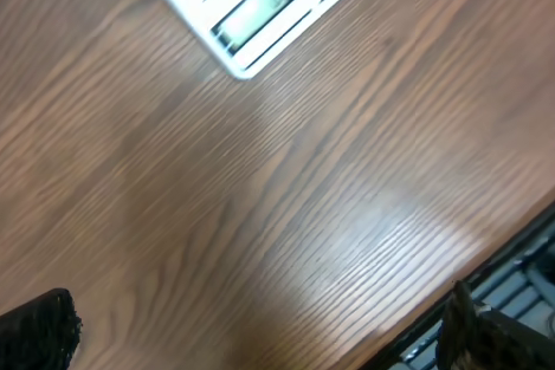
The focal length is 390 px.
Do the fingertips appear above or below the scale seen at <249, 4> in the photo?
Below.
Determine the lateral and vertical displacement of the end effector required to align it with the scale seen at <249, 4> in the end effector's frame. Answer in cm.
Left by 1 cm, up by 6 cm.
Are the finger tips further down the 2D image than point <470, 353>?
No.
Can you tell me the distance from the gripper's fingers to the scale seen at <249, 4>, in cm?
Approximately 24 cm.
